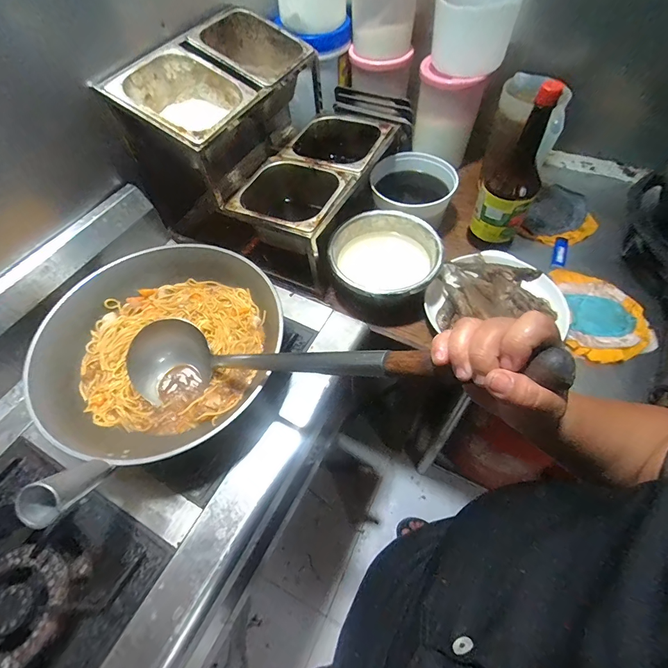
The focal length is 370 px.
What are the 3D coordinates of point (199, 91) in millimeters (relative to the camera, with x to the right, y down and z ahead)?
(-242, -435, 662)

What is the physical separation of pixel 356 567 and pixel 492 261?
0.996 meters

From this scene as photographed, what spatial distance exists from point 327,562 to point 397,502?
0.943ft

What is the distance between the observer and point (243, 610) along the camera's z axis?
1067mm

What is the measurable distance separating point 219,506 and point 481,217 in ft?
2.155

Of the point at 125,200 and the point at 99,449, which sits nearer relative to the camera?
the point at 99,449

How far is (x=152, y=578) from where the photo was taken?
0.436 metres

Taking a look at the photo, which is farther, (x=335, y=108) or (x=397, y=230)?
(x=335, y=108)

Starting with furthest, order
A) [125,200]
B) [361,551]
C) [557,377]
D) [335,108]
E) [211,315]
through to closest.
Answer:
[361,551], [335,108], [125,200], [211,315], [557,377]

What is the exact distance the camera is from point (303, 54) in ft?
2.382

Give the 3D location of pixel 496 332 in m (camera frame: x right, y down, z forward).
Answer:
(0.109, -0.001, 0.246)

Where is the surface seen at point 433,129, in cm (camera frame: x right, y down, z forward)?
(24.7, -50.7, 91.0)

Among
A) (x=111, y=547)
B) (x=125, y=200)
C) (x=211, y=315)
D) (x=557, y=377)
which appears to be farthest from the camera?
(x=125, y=200)

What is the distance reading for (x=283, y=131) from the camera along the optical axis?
3.430 feet

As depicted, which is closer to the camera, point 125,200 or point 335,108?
point 125,200

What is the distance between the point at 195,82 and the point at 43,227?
1.478 feet

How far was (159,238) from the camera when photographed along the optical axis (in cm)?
69.7

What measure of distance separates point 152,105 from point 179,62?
8.5 centimetres

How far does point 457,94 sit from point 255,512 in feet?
2.838

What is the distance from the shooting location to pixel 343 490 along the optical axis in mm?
1242

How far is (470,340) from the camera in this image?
0.837 feet

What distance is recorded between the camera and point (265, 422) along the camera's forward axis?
530 millimetres

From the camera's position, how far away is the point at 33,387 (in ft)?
1.545
